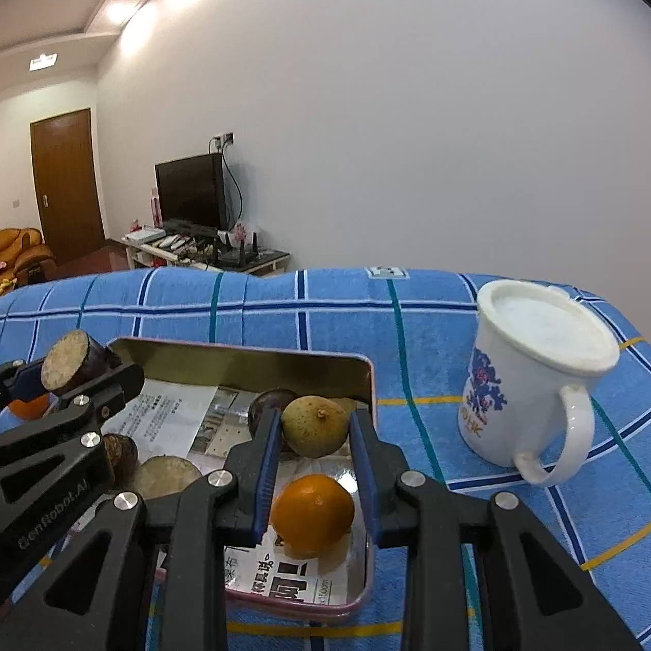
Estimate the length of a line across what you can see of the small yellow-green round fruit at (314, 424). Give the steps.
Physical size ≈ 2.5 cm
Edges: (311, 458), (317, 396)
Size in pixels = √((317 - 311)² + (458 - 396)²) = 62 px
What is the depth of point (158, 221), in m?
2.115
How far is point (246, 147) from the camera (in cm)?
143.9
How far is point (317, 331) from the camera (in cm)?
25.2
